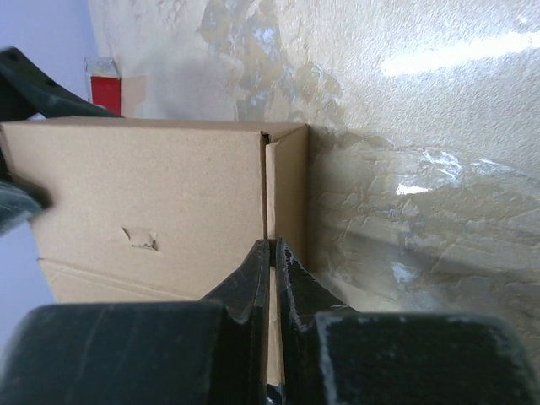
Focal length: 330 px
(1) How far does the TCP still need to travel forward to reach the level of the box at <164, 202>?
Solution: 2.9 cm
(2) So is the box at <164, 202> left of the fingers, or right of them?
Solution: Left
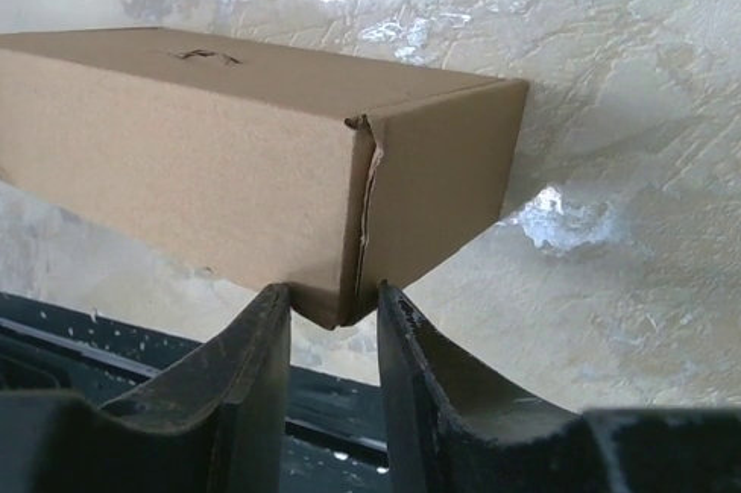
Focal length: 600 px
(3) How far does the TCP still need to travel forward to reach the level of the box at <325, 173>?
Solution: 1.0 cm
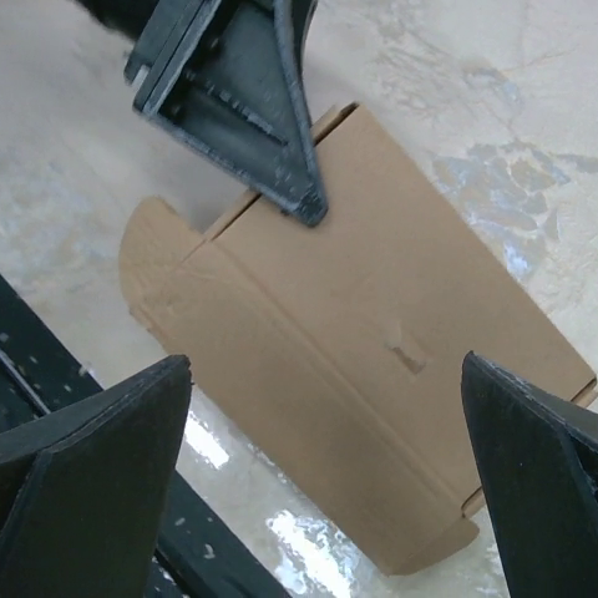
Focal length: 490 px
(4) How far does the TCP still need to travel forward to reach the level of the box at <327, 335>?
Solution: 5.2 cm
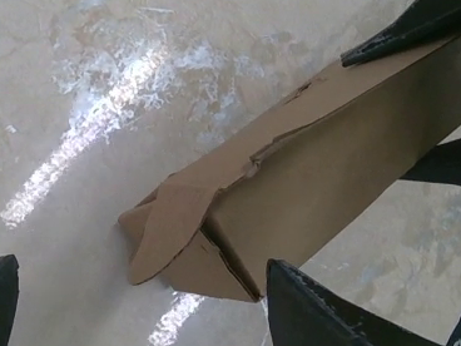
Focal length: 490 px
(5) How far does the TCP still need to travel forward to reach the level of the paper box at <305, 168>?
Solution: 5.0 cm
